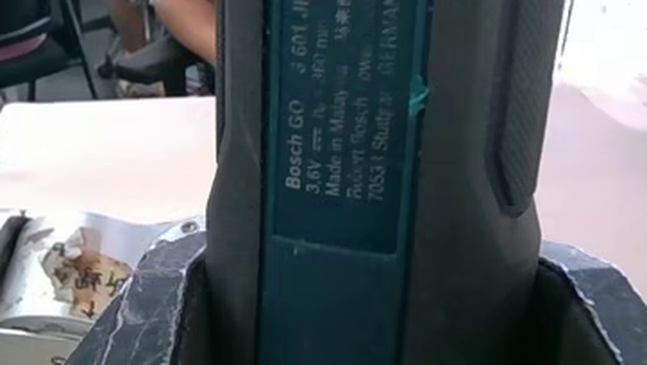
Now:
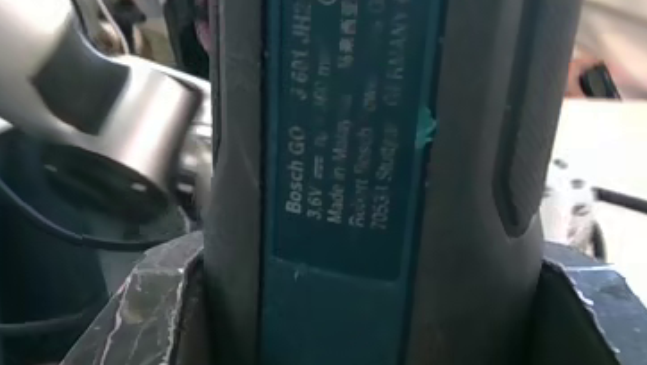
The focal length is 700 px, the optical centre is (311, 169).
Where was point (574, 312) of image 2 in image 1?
on the gripper
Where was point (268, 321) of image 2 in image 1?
on the gripper
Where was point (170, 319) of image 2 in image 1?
on the gripper
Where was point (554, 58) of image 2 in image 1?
on the gripper
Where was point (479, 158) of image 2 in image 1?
on the gripper
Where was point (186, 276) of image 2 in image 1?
on the gripper
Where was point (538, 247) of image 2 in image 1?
on the gripper
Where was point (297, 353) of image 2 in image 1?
on the gripper
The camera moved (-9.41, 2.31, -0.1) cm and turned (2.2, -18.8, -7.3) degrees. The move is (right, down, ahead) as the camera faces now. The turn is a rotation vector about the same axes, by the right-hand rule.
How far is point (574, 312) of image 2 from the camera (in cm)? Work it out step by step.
Same point in image 1: it moves with the camera, so can't triangulate
Estimated depth ≈ 7.1 cm
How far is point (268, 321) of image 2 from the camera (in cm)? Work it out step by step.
Same point in image 1: it moves with the camera, so can't triangulate
Estimated depth ≈ 7.2 cm
